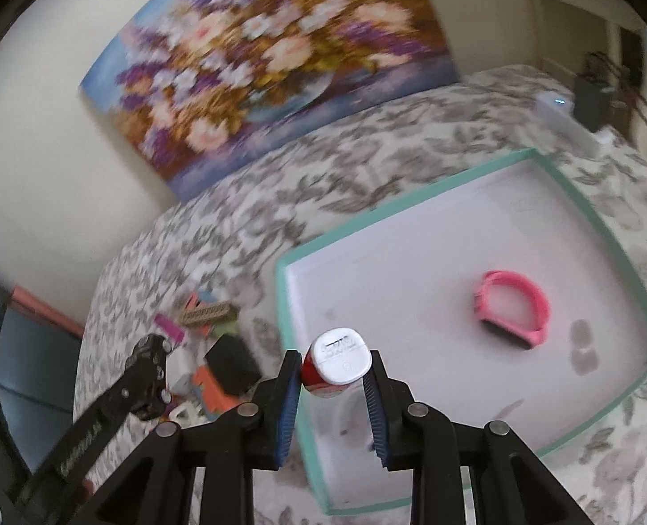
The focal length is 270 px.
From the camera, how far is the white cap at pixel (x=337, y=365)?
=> 88 mm.
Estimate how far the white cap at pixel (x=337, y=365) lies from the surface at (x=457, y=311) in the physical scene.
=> 145 mm.
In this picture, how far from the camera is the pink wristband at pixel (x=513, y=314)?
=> 170 mm.
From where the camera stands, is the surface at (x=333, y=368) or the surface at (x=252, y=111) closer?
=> The surface at (x=333, y=368).
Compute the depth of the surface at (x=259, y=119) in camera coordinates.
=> 417 mm.
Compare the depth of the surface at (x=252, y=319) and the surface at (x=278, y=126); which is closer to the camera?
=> The surface at (x=252, y=319).
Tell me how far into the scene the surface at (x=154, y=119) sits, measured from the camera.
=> 390 mm.
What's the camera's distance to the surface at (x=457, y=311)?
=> 193 mm.
